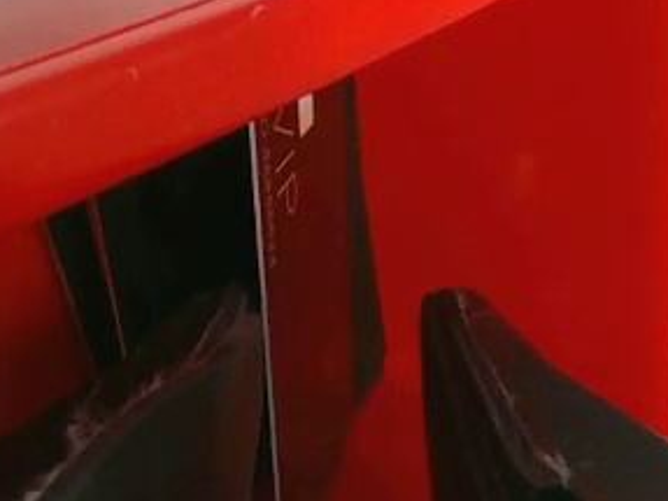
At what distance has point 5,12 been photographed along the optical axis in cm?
13.5

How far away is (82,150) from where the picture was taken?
0.239 ft

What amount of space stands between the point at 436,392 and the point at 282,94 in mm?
51

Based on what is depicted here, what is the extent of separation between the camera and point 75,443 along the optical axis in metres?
0.082

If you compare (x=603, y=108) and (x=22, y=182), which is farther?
(x=603, y=108)

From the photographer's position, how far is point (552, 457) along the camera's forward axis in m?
0.078

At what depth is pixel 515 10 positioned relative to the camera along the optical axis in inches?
5.85

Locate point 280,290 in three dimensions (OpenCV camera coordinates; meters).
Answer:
(-0.008, 0.006, 0.152)

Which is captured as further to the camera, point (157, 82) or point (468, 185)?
point (468, 185)

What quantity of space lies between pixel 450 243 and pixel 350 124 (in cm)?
2.8

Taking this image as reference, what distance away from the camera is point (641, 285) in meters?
0.159

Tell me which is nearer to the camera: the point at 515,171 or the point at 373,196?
the point at 515,171

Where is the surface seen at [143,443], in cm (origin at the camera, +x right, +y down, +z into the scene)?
(-1.5, 1.5, 8.3)

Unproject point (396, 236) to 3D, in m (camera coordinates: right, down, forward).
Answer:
(0.012, -0.003, 0.190)

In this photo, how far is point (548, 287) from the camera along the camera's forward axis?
6.74 inches

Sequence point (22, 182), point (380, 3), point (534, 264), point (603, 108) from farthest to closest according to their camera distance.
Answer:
point (534, 264) > point (603, 108) > point (380, 3) > point (22, 182)

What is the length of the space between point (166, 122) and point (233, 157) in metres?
0.067

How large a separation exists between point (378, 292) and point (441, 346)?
0.080 metres

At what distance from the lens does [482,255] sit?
0.178m

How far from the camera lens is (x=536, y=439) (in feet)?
0.276

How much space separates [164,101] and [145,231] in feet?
0.250

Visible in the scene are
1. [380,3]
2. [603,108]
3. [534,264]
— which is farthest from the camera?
[534,264]

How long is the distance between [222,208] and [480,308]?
45 millimetres
